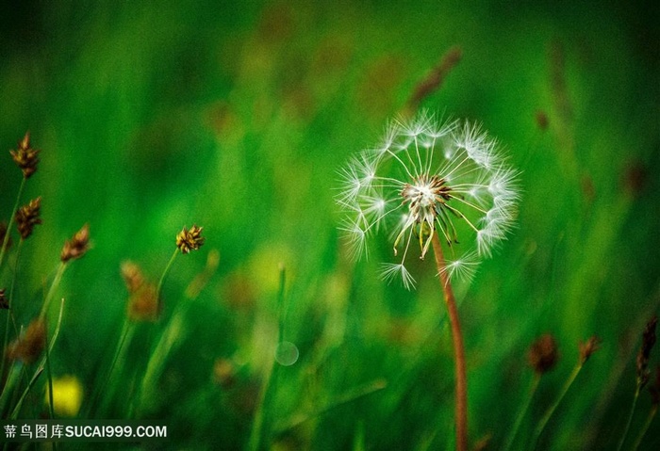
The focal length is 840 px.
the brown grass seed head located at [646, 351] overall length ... 1.8cm
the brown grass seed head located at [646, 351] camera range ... 20.7cm
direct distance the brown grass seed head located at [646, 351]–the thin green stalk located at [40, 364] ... 15.6cm
